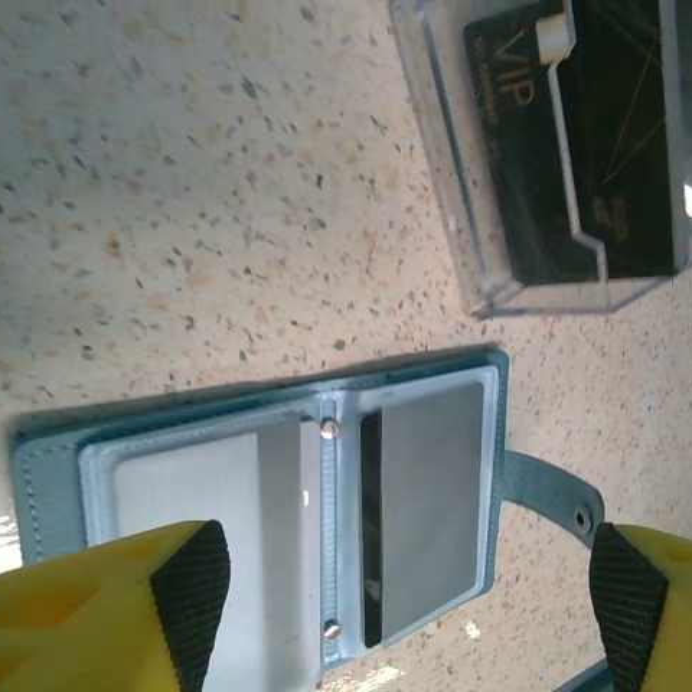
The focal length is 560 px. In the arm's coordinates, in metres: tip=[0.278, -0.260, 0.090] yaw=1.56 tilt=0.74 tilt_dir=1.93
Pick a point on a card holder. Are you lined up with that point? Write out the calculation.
Card holder: at (273, 490)
Going straight down, the gripper lands at: (232, 429)
Gap right in the picture ≈ 0.008 m
Gap up in the picture ≈ -0.019 m
Picture right, in the arm's axes = (cos(yaw), sin(yaw)) = (cos(1.56), sin(1.56)) = (0.011, 1.000)
Picture up, in the arm's axes = (-sin(yaw), cos(yaw)) = (-1.000, 0.011)
Move = gap right × picture right + gap up × picture up = 0.008 × (0.011, 1.000) + (-0.019) × (-1.000, 0.011) = (0.019, 0.008) m
New position = tip + move = (0.278, -0.260) + (0.019, 0.008) = (0.297, -0.252) m
Distance to move = √(0.019² + 0.008²) = 0.021 m
Lined up (within 0.02 m)? 0.021 ≥ 0.02, so no
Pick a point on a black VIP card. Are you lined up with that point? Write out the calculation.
Black VIP card: at (575, 159)
Going straight down, the gripper lands at: (232, 429)
Gap right in the picture ≈ 0.097 m
Gap up in the picture ≈ 0.071 m
Picture right, in the arm's axes = (cos(yaw), sin(yaw)) = (cos(1.56), sin(1.56)) = (0.011, 1.000)
Picture up, in the arm's axes = (-sin(yaw), cos(yaw)) = (-1.000, 0.011)
Move = gap right × picture right + gap up × picture up = 0.097 × (0.011, 1.000) + 0.071 × (-1.000, 0.011) = (-0.070, 0.098) m
New position = tip + move = (0.278, -0.260) + (-0.070, 0.098) = (0.208, -0.162) m
Distance to move = √((-0.070)² + 0.098²) = 0.120 m
Lined up (within 0.02 m)? 0.120 ≥ 0.02, so no
